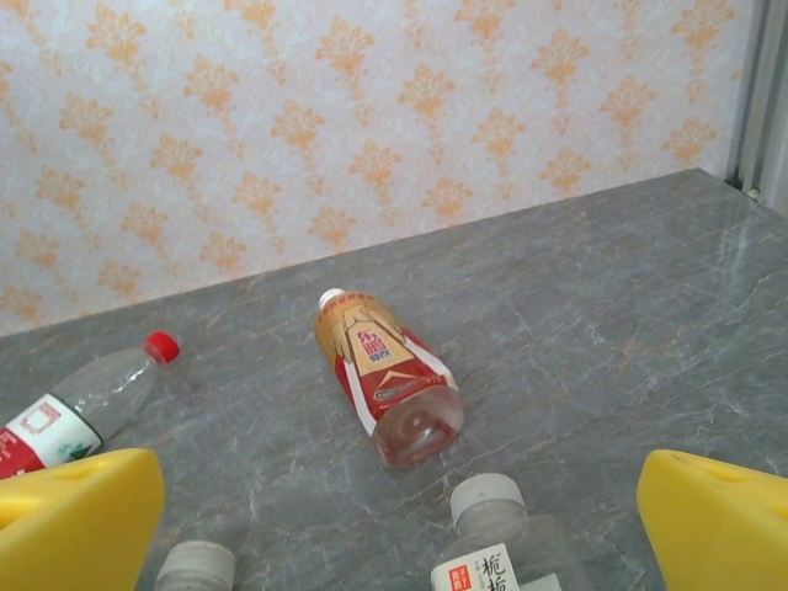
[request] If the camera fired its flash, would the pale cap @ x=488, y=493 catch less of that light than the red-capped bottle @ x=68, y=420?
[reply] no
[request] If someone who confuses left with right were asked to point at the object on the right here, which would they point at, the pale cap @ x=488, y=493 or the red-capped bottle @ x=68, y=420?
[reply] the red-capped bottle
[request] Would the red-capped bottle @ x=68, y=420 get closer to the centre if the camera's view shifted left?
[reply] yes
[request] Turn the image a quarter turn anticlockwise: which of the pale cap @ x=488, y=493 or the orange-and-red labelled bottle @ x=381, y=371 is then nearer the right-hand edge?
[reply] the pale cap
